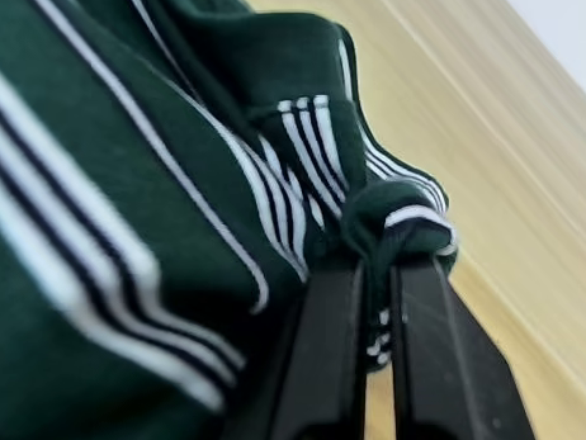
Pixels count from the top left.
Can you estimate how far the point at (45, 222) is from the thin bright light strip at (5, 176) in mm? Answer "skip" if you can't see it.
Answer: skip
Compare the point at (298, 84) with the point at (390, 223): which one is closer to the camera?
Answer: the point at (390, 223)
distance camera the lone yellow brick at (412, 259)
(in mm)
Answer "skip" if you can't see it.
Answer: skip
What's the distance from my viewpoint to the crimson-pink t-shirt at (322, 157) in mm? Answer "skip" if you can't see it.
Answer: skip
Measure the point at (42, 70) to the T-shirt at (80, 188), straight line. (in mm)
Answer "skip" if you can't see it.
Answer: 27 mm
